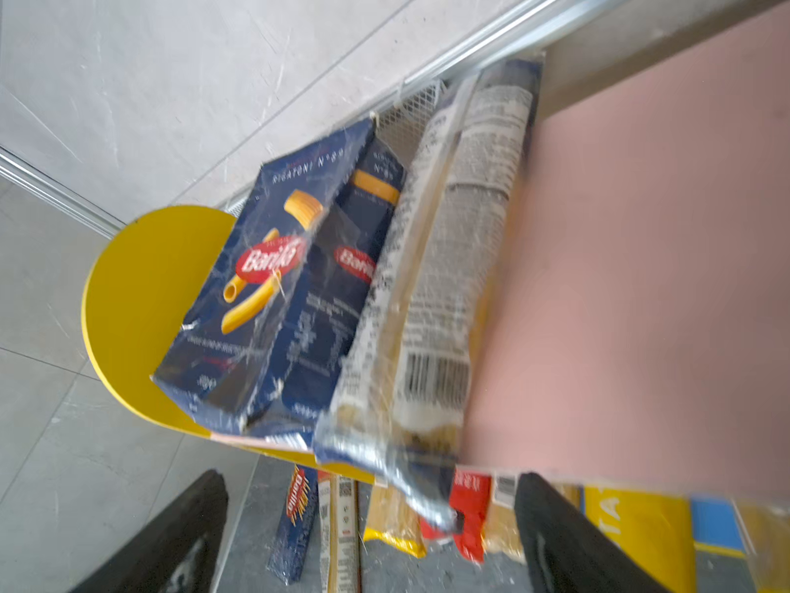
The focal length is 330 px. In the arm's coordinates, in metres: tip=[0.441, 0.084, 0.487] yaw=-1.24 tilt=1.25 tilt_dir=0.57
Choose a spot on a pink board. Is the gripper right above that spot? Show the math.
Pink board: pixel (674, 367)
Going straight down, the gripper lands at: (452, 514)
Error right in the image ≈ 0.088 m
Error up in the image ≈ 0.034 m
Image right, in the arm's axes = (cos(yaw), sin(yaw)) = (cos(-1.24), sin(-1.24)) = (0.325, -0.946)
Image up, in the arm's axes = (-sin(yaw), cos(yaw)) = (0.946, 0.325)
Move = error right * image right + error up * image up = 0.088 * (0.325, -0.946) + 0.034 * (0.946, 0.325) = (0.061, -0.072) m
New position = tip + move = (0.441, 0.084) + (0.061, -0.072) = (0.502, 0.012) m
Distance to move = sqrt(0.061^2 + (-0.072)^2) = 0.094 m
Lined up (within 0.02 m)? 0.094 >= 0.02, so no
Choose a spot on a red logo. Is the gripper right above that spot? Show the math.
Red logo: pixel (351, 258)
Going straight down, the gripper lands at: (452, 514)
Error right in the image ≈ -0.030 m
Error up in the image ≈ 0.123 m
Image right, in the arm's axes = (cos(yaw), sin(yaw)) = (cos(-1.24), sin(-1.24)) = (0.325, -0.946)
Image up, in the arm's axes = (-sin(yaw), cos(yaw)) = (0.946, 0.325)
Move = error right * image right + error up * image up = -0.030 * (0.325, -0.946) + 0.123 * (0.946, 0.325) = (0.107, 0.068) m
New position = tip + move = (0.441, 0.084) + (0.107, 0.068) = (0.548, 0.152) m
Distance to move = sqrt(0.107^2 + 0.068^2) = 0.127 m
Lined up (within 0.02 m)? 0.127 >= 0.02, so no
